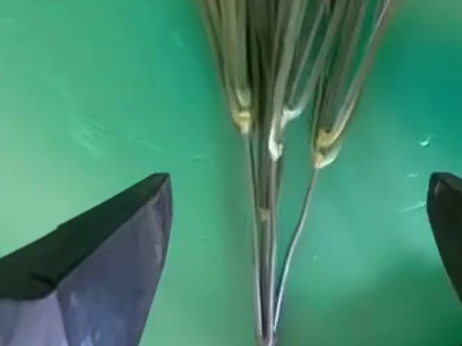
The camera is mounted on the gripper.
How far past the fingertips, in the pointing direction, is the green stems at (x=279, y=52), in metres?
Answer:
around 0.020 m
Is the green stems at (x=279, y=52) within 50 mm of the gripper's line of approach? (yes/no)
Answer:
yes
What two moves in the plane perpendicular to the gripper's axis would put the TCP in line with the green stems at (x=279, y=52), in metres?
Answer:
0.007 m left and 0.030 m up
